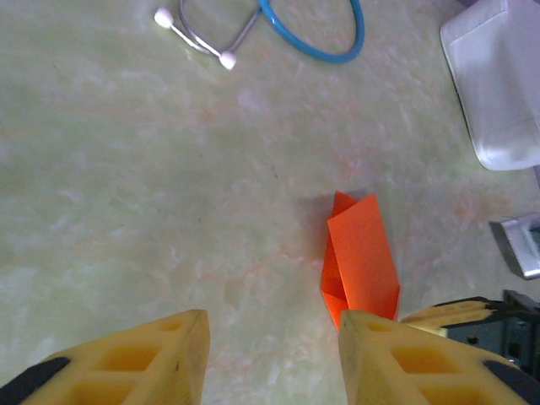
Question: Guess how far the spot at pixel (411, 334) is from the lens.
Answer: Estimated at 7.4 cm.

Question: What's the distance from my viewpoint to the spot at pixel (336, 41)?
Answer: I'd say 36.8 cm.

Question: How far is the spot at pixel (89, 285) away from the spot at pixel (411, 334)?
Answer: Around 17.5 cm.

